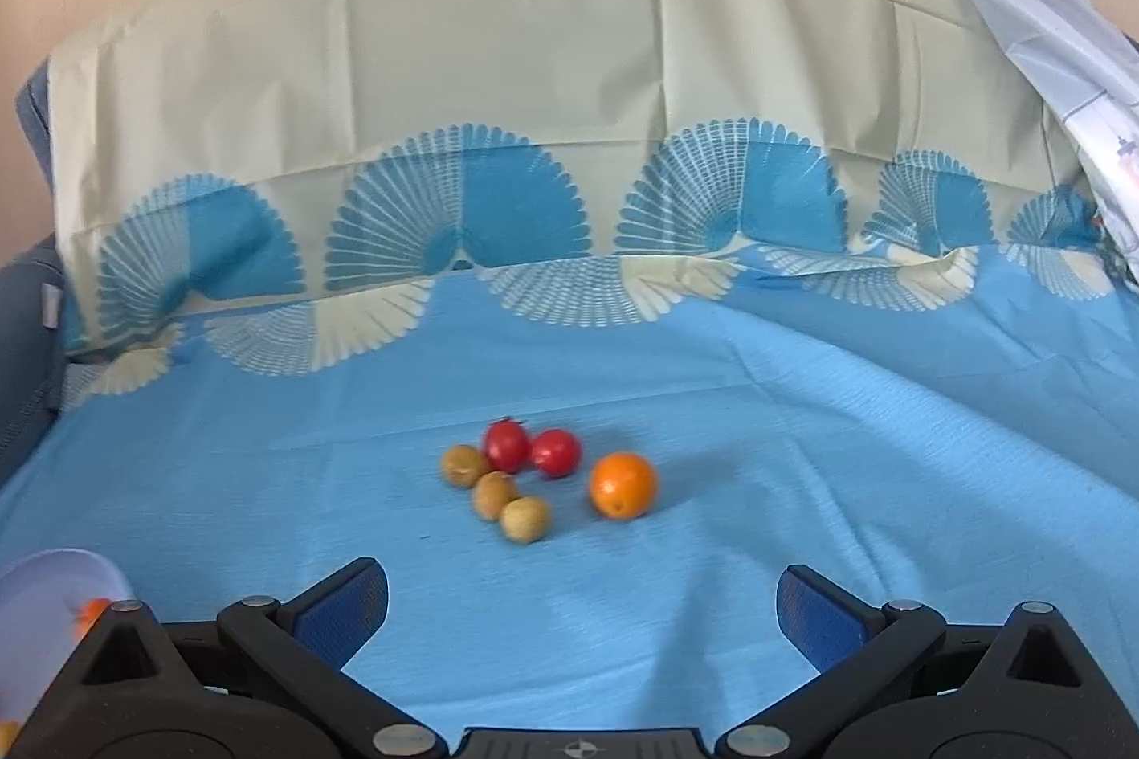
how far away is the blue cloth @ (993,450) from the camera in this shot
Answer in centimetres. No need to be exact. It's about 33 centimetres away.
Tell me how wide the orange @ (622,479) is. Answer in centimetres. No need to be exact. I'd put it at 4 centimetres.
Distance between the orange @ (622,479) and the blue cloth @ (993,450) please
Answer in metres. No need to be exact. Around 0.24 metres.
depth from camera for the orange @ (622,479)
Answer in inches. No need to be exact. Depth: 13 inches.
